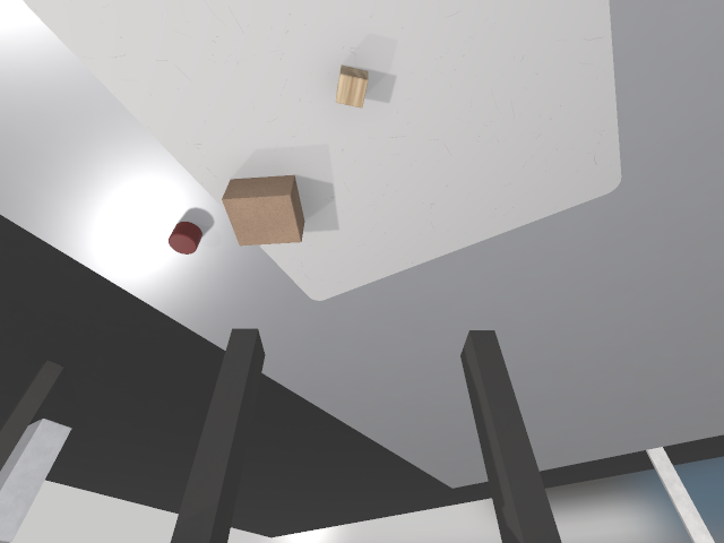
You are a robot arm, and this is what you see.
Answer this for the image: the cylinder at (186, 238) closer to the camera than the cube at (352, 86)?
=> no
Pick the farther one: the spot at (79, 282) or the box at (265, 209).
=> the spot at (79, 282)
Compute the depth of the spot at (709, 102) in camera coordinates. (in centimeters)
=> 38.2 centimetres
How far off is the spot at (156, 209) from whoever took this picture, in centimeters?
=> 46.7 centimetres
